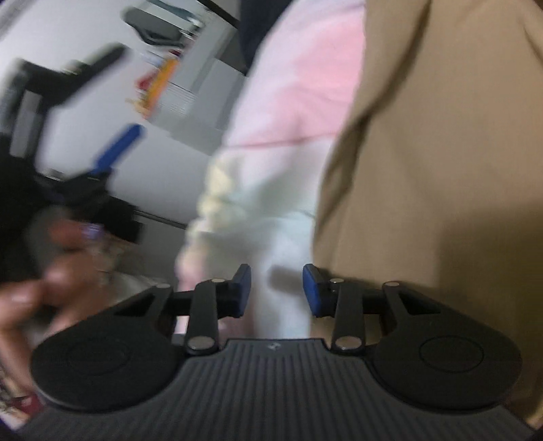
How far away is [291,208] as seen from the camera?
22.4 cm

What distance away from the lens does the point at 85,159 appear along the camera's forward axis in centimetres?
105.1

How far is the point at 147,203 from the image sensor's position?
52.32 inches

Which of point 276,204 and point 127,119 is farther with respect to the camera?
point 127,119

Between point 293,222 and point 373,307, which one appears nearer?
point 373,307

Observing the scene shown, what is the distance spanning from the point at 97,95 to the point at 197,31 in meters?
0.878

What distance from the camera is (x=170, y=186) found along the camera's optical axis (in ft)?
4.632

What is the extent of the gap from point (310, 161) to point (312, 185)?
25 millimetres

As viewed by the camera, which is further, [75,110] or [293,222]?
[75,110]

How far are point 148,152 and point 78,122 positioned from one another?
0.480 metres

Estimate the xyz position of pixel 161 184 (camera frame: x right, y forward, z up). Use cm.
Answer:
(-67.2, 137.8, 16.7)

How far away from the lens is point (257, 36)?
1.525 feet

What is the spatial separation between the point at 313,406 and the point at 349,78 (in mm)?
265

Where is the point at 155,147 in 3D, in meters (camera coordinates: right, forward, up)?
(-0.704, 1.333, 0.382)

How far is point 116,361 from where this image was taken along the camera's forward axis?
0.044 metres

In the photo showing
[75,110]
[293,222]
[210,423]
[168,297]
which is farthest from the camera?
[75,110]

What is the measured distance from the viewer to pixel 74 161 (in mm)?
1009

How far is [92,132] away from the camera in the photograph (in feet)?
3.489

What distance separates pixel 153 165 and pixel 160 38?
90.5cm

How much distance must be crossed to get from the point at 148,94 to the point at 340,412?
1399 mm

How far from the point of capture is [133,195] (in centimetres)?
127.3

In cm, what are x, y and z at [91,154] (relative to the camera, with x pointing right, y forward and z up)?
(-99.5, 107.3, 31.5)

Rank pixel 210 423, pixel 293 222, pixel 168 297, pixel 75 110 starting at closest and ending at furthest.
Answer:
pixel 210 423, pixel 168 297, pixel 293 222, pixel 75 110
